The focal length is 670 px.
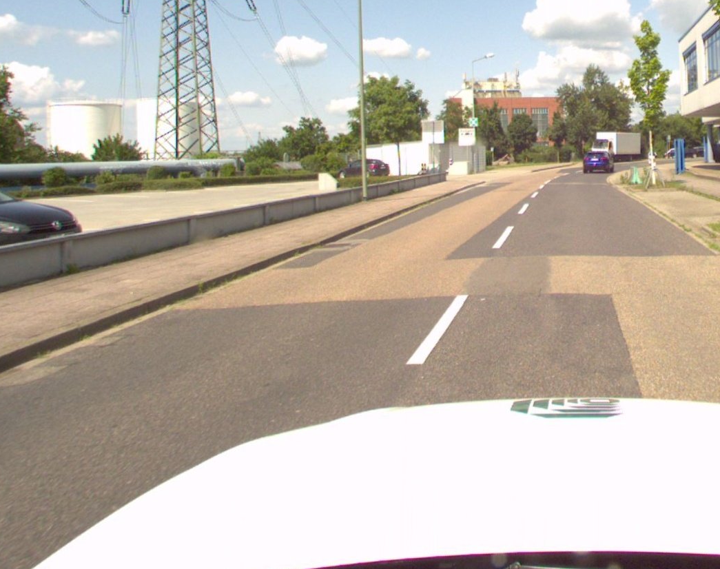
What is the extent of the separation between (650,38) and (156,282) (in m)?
21.1

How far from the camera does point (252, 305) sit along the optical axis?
7.45 meters

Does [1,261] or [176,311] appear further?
[1,261]

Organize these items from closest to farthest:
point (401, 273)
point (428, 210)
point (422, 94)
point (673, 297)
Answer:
1. point (673, 297)
2. point (401, 273)
3. point (428, 210)
4. point (422, 94)

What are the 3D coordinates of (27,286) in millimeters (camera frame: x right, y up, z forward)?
(-3486, 97, 8967)

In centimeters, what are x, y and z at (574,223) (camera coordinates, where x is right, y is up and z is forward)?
(428, 109, 1304)

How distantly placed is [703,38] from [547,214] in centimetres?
3340

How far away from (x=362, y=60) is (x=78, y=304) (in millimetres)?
15647

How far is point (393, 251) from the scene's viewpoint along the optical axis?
10.7 m

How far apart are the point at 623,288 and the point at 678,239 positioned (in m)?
4.34

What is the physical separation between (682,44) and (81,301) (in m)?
51.2

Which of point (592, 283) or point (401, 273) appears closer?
point (592, 283)

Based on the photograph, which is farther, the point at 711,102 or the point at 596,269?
the point at 711,102

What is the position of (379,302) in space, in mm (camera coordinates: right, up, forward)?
(248, -167, 7122)

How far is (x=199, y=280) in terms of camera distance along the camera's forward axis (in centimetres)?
947

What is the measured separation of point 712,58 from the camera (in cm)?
3713

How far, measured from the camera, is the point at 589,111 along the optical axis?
73.1 meters

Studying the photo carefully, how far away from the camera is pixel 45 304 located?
7.92m

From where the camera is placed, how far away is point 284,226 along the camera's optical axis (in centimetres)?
1477

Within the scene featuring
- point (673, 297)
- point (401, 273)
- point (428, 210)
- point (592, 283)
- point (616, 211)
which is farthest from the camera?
point (428, 210)

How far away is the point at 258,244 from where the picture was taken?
473 inches

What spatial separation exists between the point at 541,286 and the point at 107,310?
14.3ft

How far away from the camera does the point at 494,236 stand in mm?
11644
